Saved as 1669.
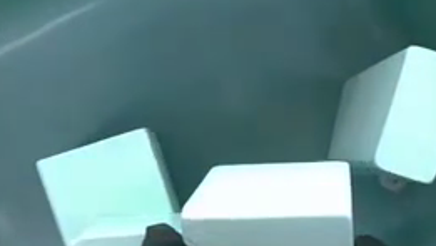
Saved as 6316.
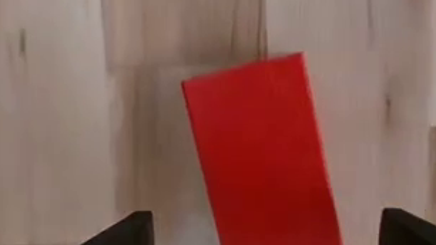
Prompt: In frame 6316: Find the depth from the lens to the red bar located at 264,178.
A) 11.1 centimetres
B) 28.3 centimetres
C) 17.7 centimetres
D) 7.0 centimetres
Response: A) 11.1 centimetres

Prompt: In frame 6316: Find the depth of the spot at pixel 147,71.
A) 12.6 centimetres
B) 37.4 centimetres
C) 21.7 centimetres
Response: A) 12.6 centimetres

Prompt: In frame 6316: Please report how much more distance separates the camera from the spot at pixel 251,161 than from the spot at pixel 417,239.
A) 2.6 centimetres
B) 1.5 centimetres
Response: A) 2.6 centimetres

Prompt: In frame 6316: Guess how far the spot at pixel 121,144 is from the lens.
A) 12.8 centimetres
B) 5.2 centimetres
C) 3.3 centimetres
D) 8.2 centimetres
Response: A) 12.8 centimetres

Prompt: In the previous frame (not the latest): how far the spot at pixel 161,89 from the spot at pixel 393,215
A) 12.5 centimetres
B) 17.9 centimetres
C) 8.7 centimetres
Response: C) 8.7 centimetres

